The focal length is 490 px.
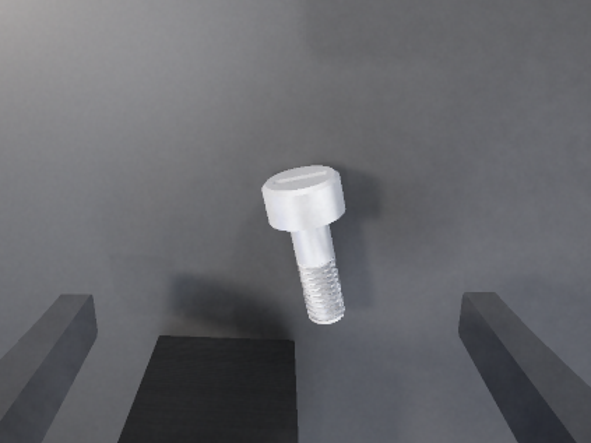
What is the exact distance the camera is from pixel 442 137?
12.4cm

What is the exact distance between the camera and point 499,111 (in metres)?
0.122

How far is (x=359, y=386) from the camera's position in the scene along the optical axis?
0.153 m

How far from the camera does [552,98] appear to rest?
12.1cm

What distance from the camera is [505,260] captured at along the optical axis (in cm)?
13.8

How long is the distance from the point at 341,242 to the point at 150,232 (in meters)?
0.052

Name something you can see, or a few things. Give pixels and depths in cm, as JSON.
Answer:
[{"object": "bolt", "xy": [306, 211], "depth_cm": 11.1}, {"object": "block", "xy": [214, 403], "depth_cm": 12.2}]

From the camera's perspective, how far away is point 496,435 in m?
0.162

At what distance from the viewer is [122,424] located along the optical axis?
6.19 inches

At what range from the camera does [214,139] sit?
123 mm

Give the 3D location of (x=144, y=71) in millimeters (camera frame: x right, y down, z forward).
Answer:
(-37, -37, 116)

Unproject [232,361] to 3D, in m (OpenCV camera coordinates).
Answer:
(-0.017, 0.038, 0.136)
